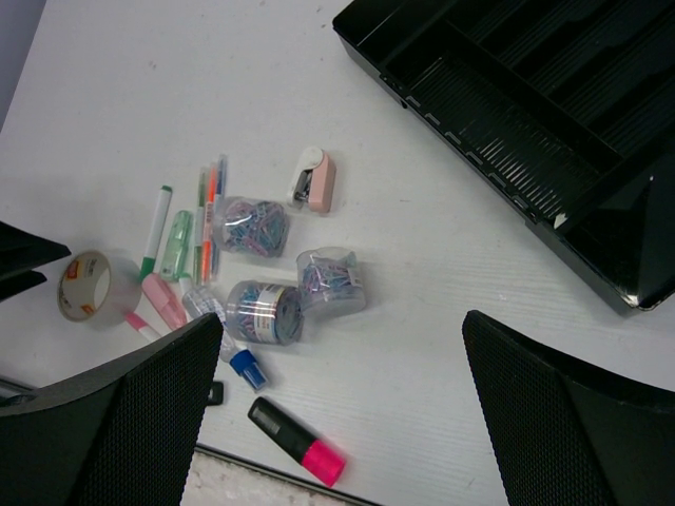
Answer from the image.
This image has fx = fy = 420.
Prompt: How far past the fingertips, in the pointing direction, is the black tray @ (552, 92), in cm? A rough figure will do.
Response: 26

Prompt: Is the black tray to the gripper's left or to its right?
Response: right

Prompt: In the direction the gripper is pointing, how far off is the pink-ended highlighter @ (308, 450), in cm? A rough figure will do.
Response: 2

Prompt: Align with the pink-ended highlighter @ (308, 450): left or right?
Response: left

